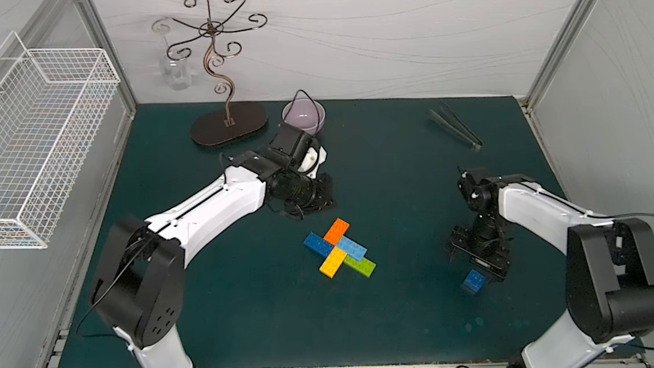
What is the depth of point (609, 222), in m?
0.522
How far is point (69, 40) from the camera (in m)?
0.971
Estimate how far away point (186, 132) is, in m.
1.151
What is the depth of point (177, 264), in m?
0.456
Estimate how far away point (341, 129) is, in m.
1.178
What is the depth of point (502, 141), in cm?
114.8
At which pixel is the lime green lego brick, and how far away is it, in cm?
(366, 268), 91.0 cm
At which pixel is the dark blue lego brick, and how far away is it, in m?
(313, 241), 0.944 m
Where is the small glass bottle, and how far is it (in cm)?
(177, 72), 99.6 cm
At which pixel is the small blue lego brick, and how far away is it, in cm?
(474, 280), 88.6 cm
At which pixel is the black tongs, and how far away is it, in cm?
(465, 134), 115.4 cm
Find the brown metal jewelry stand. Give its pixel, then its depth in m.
(214, 131), 1.143 m
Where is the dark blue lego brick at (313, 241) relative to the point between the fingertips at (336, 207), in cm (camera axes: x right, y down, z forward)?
-4.8, 8.8, 7.9
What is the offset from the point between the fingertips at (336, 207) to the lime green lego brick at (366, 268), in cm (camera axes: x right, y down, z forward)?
6.8, 13.9, 4.6
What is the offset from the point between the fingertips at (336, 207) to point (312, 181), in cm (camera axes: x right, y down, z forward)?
-4.8, -6.0, -7.1
